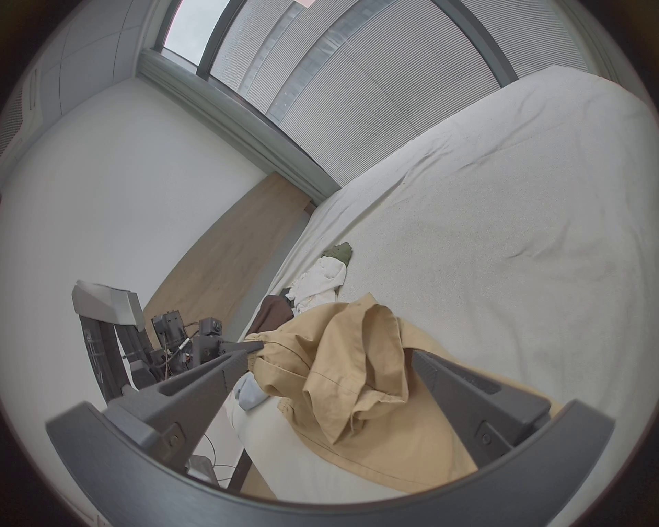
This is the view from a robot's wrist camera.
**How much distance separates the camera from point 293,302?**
58.0 centimeters.

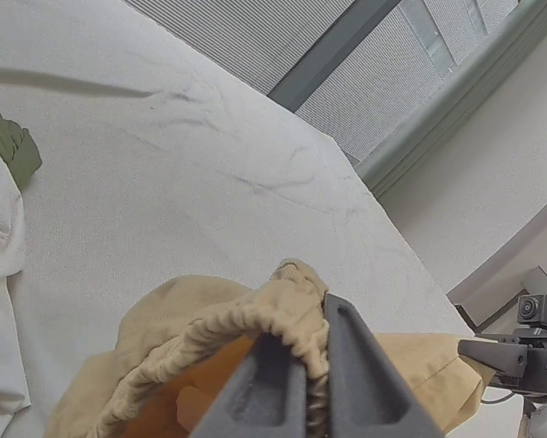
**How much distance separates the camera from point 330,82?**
144.1 centimeters.

